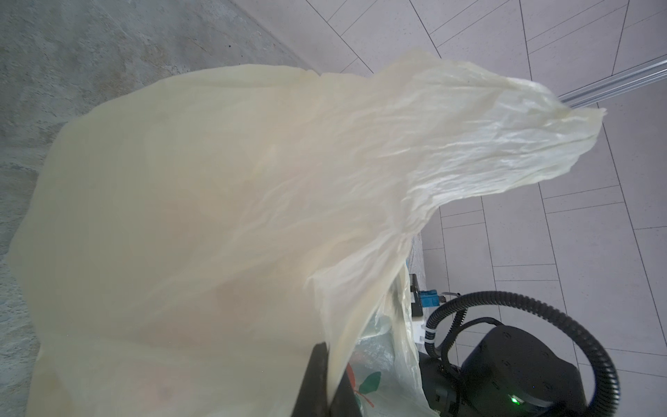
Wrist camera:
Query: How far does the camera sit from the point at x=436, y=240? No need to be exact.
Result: I'd estimate 844 millimeters.
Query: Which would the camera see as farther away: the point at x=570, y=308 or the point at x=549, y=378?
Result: The point at x=570, y=308 lies farther out.
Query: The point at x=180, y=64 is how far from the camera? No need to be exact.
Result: That's 290 millimeters.
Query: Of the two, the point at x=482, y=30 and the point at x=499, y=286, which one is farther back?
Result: The point at x=499, y=286.
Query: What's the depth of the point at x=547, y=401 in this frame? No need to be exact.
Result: 181 millimeters from the camera.
